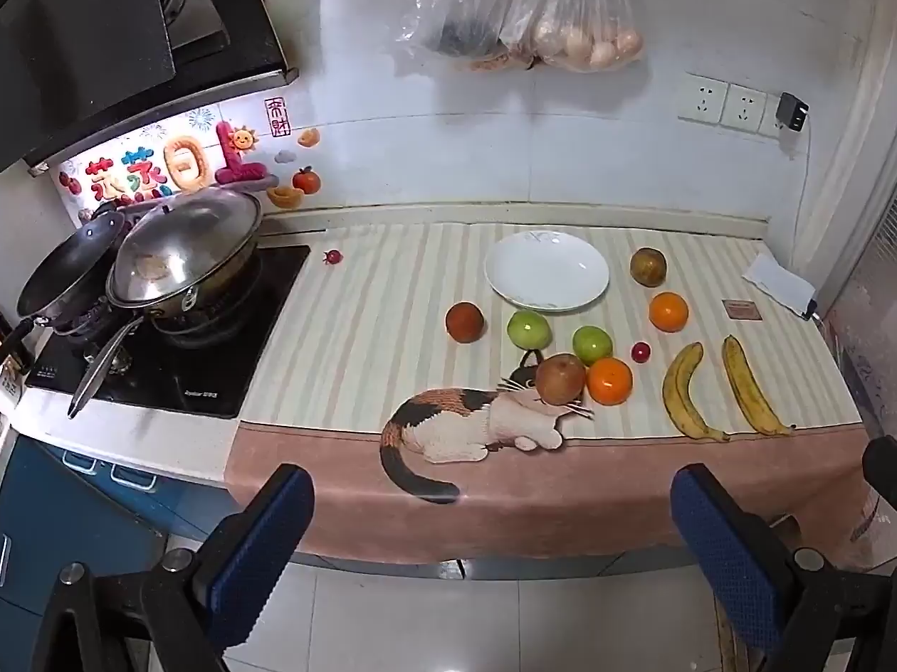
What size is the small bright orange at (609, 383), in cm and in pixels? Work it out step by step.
Physical span ≈ 6.5 cm
Edges: (609, 357), (609, 405)
Apparent span = 405 − 357 = 48 px
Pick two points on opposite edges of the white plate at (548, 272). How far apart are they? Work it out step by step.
Physical span ≈ 20.9 cm
Edges: (485, 271), (608, 271)
Apparent span = 608 − 485 = 123 px
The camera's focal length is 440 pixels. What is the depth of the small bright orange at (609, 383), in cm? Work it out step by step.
Depth = focal length × physical span / apparent span = 440 × 6.5 / 48 = 59.6 cm
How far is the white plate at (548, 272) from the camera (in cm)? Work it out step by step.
Depth = focal length × physical span / apparent span = 440 × 20.9 / 123 = 74.8 cm
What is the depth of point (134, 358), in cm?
61.9
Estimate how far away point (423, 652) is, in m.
0.964
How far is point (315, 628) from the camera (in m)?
0.983
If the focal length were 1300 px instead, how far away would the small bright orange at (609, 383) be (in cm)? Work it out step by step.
Depth = focal length × physical span / apparent span = 1300 × 6.5 / 48 = 176.0 cm
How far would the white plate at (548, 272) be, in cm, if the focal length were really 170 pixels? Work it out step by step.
Depth = focal length × physical span / apparent span = 170 × 20.9 / 123 = 28.9 cm
